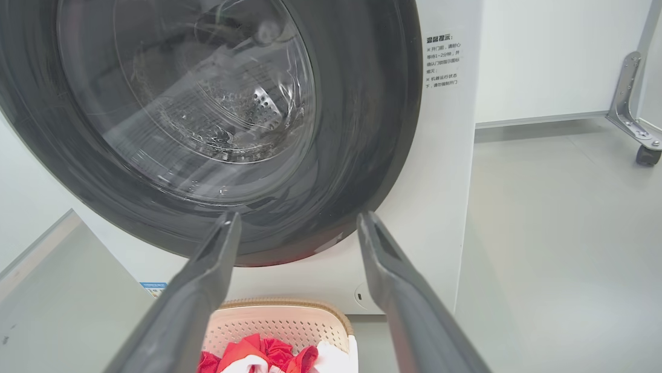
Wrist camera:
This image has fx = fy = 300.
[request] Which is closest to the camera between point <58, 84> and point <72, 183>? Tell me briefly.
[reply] Point <58, 84>, by the look of it.
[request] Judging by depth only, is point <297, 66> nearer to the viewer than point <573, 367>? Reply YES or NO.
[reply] YES
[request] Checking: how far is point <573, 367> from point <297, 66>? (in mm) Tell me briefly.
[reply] They're about 581 mm apart.
